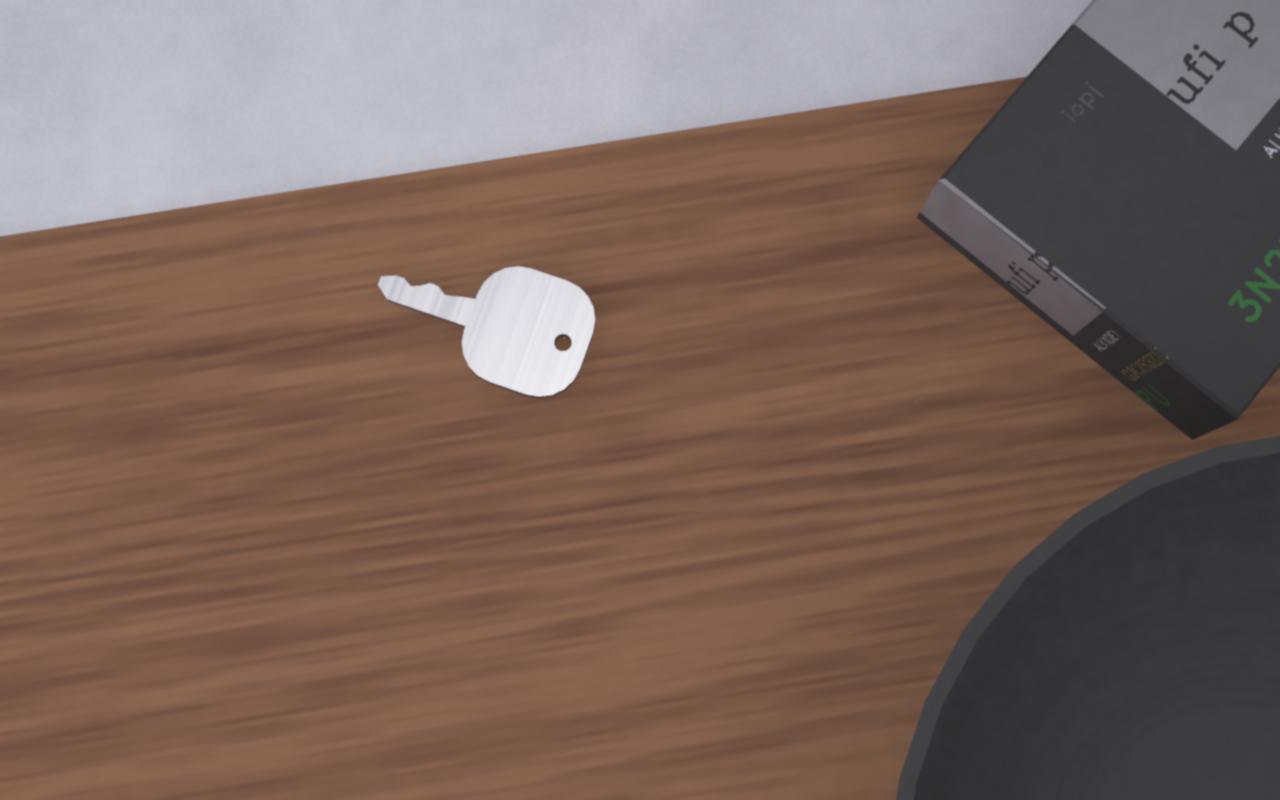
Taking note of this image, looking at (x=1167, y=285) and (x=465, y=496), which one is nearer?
(x=1167, y=285)

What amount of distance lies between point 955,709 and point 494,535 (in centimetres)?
10.6

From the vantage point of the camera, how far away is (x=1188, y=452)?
36.5 centimetres

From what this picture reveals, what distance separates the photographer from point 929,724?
0.295m

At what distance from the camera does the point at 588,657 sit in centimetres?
35.7

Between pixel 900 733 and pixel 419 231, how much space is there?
0.150 m

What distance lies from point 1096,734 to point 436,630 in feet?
0.458

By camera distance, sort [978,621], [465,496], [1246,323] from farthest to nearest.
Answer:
1. [465,496]
2. [1246,323]
3. [978,621]

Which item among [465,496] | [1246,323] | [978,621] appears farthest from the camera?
[465,496]

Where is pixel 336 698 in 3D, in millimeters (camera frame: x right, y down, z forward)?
(-64, 63, 356)

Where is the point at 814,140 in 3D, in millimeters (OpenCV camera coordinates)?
(39, -58, 377)

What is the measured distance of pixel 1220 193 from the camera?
0.345 meters

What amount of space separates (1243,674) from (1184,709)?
0.047 ft

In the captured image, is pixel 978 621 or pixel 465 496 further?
pixel 465 496

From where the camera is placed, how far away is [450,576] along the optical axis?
360mm

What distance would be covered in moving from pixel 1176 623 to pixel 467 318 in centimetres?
16.2

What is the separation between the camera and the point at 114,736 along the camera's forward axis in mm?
354

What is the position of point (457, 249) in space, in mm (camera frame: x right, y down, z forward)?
(-40, -33, 373)

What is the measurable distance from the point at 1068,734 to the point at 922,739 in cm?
6.7

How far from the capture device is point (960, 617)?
0.359 metres

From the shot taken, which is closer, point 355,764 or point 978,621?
point 978,621

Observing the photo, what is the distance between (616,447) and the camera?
365 mm

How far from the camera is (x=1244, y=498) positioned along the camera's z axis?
0.322 meters
